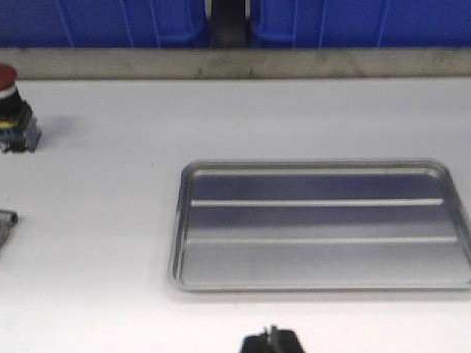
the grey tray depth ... 16.3 inches
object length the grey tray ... 9.3 inches
